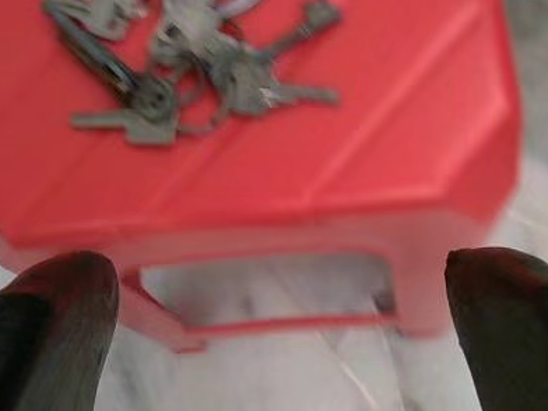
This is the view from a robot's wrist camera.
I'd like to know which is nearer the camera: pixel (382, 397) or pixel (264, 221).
Pixel (264, 221) is the nearer one.
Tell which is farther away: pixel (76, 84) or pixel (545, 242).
The more distant is pixel (545, 242).
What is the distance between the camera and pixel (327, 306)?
Close to 650 mm.
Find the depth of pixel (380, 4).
Maybe 242 mm.
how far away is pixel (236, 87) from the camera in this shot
The depth is 236 mm.
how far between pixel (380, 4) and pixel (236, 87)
About 70 mm apart.
